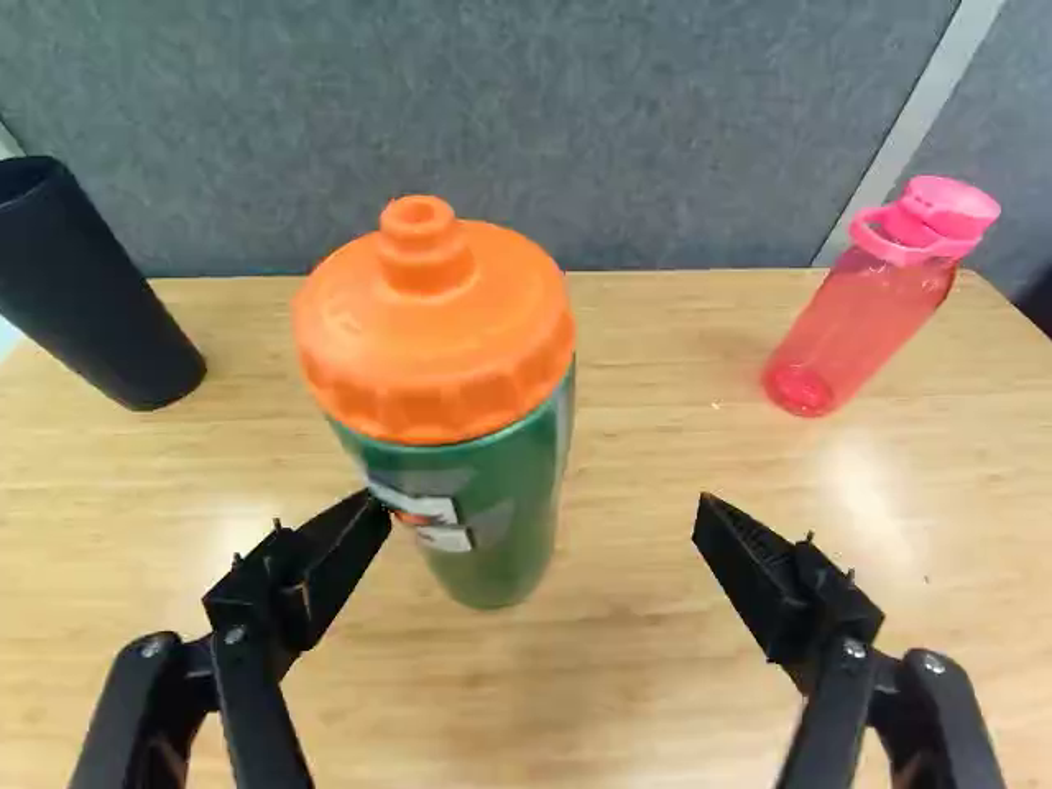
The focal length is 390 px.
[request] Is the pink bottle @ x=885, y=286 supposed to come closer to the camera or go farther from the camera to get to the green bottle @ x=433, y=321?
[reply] closer
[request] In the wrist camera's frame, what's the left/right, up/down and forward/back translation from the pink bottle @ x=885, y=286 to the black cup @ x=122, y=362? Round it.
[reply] left: 49 centimeters, down: 4 centimeters, forward: 4 centimeters
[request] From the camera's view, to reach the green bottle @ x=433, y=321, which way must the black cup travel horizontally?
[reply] right
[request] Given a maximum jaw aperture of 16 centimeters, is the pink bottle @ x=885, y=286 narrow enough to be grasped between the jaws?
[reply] yep
